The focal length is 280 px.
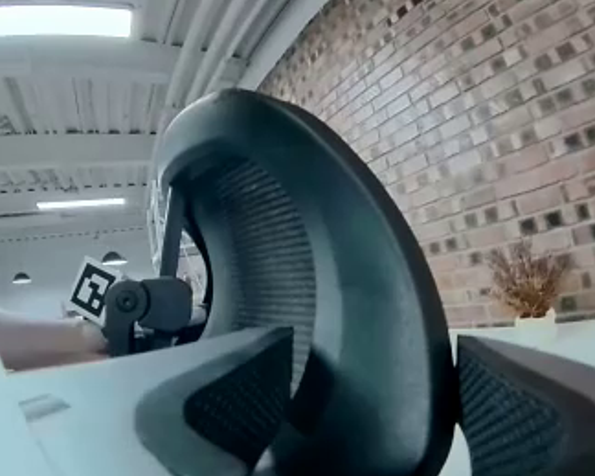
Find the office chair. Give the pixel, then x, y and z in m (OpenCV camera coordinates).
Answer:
(388, 304), at (0.027, 0.021, 0.083)

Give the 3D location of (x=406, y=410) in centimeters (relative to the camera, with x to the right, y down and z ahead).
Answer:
(3.1, 5.6, 7.8)

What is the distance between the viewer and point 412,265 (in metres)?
0.078

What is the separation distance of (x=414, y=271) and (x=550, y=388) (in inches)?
1.89

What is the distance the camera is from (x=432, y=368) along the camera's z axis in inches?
2.95

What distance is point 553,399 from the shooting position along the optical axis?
1.55 inches

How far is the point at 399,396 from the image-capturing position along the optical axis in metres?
0.080

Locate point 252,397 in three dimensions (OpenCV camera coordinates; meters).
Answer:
(-0.014, 0.045, 0.078)

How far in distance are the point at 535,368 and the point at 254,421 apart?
7.8 centimetres

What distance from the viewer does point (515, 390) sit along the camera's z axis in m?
0.049

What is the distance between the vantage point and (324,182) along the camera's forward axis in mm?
95

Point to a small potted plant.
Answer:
(529, 282)

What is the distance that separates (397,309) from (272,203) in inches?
2.74

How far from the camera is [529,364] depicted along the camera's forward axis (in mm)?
53

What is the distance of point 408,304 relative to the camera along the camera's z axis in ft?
0.258
